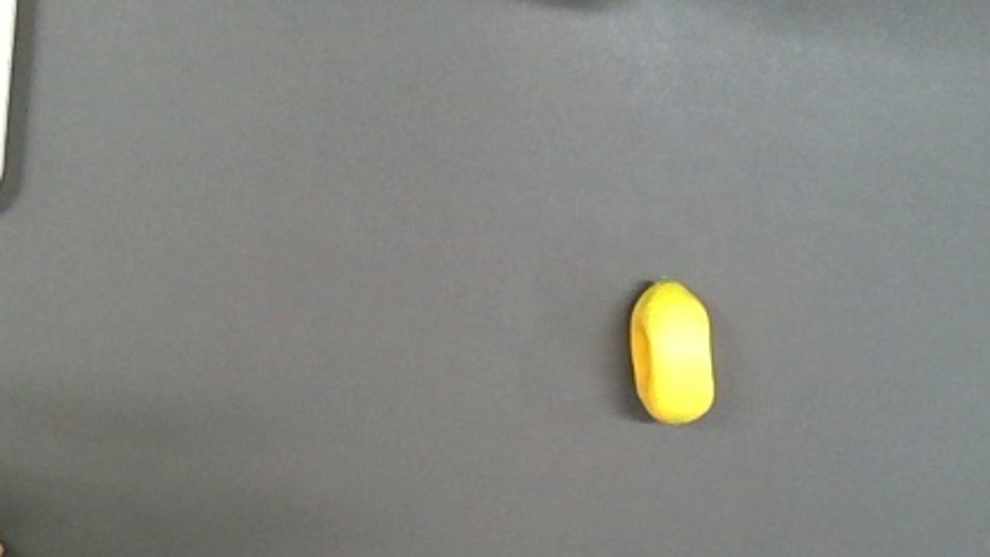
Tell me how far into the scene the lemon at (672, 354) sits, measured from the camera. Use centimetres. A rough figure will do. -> approximately 52 cm
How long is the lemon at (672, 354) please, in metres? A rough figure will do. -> approximately 0.08 m
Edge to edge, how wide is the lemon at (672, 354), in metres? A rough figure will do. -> approximately 0.05 m
